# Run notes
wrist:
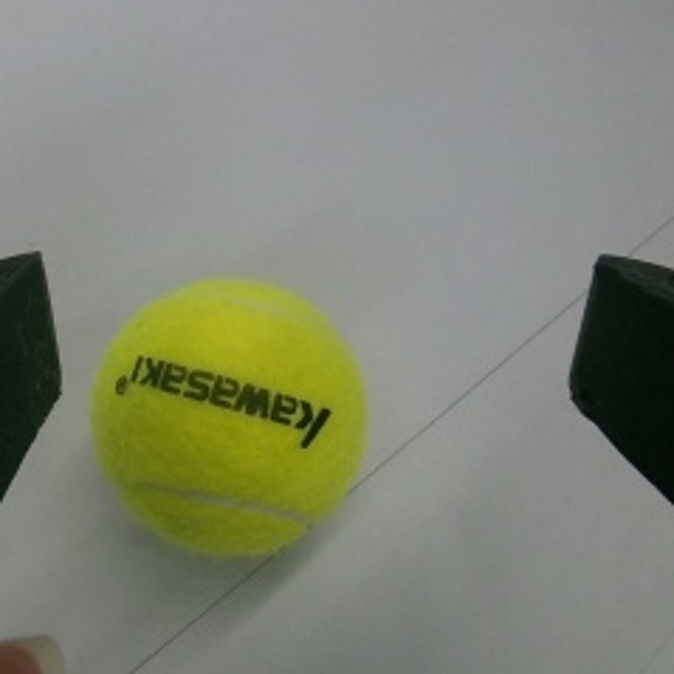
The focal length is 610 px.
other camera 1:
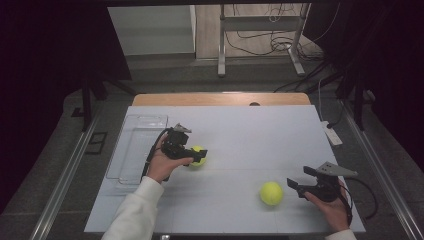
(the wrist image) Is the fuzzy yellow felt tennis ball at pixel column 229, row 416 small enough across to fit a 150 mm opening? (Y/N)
Y
